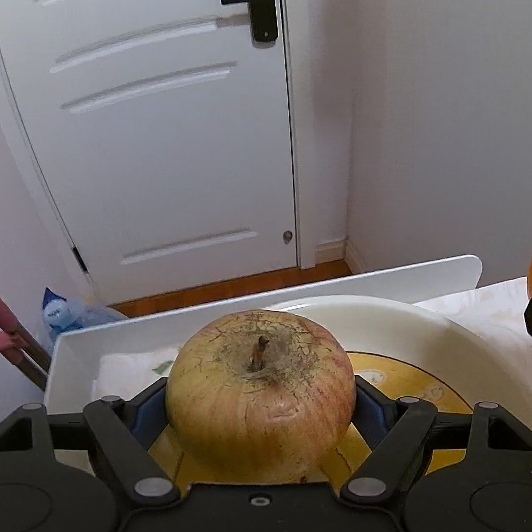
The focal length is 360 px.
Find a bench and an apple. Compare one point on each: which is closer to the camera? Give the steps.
Bench: pixel (503, 314), depth ≈ 21.0 cm
Apple: pixel (259, 392), depth ≈ 11.0 cm
Compare the depths: 11.0 < 21.0
Answer: apple
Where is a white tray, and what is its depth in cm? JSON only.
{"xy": [363, 280], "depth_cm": 19.7}
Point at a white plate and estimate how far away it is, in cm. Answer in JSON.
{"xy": [435, 324], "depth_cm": 17.5}
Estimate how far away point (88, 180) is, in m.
0.951
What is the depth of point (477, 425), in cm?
7.7
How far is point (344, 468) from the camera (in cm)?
15.4
